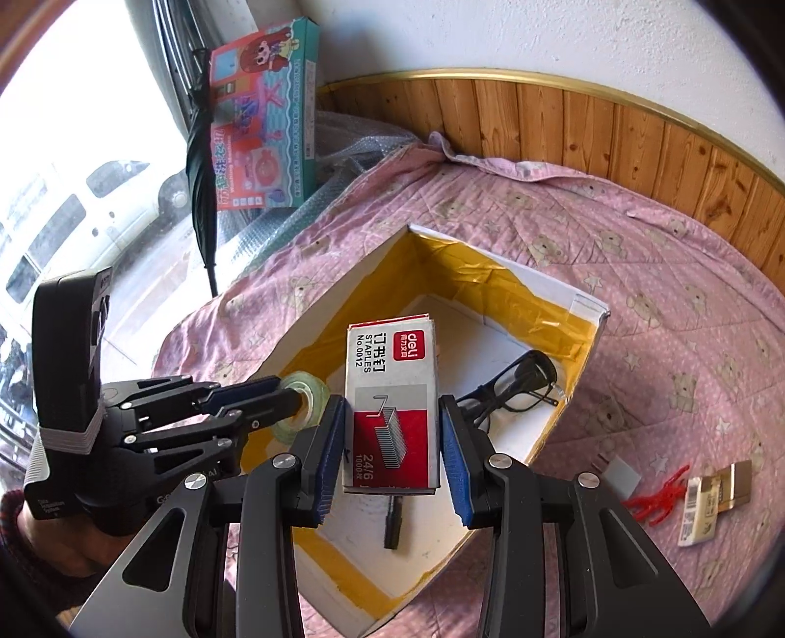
<question>The box at [391, 395] width, in centimetres?</question>
<answer>around 3.5 cm</answer>
<question>What's the depth of the box at [391, 395] in this frame, in centimetres?</question>
<answer>around 11.4 cm</answer>
